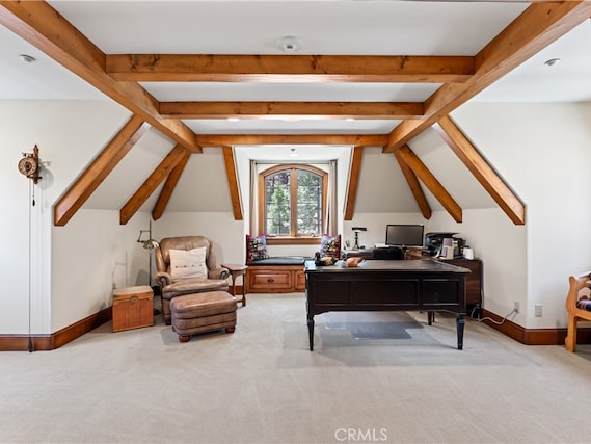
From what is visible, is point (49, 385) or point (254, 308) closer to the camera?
point (49, 385)

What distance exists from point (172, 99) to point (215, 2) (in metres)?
1.85

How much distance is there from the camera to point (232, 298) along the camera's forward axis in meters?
4.12

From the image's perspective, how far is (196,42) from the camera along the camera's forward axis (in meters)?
2.41

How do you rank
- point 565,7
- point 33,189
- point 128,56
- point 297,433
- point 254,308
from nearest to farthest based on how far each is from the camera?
point 565,7 < point 297,433 < point 128,56 < point 33,189 < point 254,308

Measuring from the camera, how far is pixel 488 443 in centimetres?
204

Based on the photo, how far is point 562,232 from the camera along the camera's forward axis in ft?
11.9

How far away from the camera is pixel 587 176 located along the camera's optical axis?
3627 millimetres

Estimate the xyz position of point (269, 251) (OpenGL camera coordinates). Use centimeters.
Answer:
(-52, -59, -697)

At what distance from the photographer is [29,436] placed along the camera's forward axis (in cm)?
218

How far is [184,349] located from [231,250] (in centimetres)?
264

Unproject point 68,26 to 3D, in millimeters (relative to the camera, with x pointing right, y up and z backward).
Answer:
(-1414, 1215, -2168)

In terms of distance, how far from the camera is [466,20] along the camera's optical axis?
6.97 feet

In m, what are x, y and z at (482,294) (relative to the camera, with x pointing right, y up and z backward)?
(2.45, -0.95, -4.49)

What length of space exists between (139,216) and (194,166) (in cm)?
124

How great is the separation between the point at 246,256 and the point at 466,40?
4.82 meters

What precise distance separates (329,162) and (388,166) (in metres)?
1.53

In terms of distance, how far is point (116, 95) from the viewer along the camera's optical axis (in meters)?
2.94

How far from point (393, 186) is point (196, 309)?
3758 millimetres

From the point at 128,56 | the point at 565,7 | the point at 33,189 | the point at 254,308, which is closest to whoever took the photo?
the point at 565,7

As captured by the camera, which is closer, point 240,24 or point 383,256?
point 240,24

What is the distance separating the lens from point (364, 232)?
6.37m

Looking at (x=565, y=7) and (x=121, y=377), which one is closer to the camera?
(x=565, y=7)
